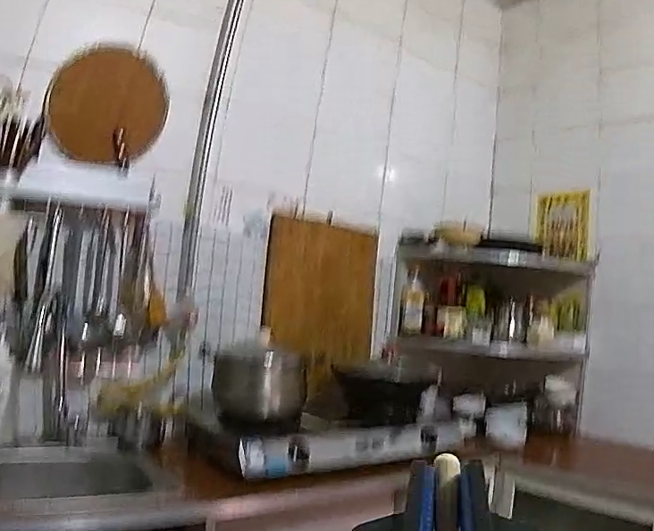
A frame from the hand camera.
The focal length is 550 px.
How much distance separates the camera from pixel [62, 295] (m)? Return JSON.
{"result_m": 1.3}
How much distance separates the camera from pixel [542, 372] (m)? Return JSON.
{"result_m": 2.0}
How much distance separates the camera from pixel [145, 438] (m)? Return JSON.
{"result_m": 1.4}
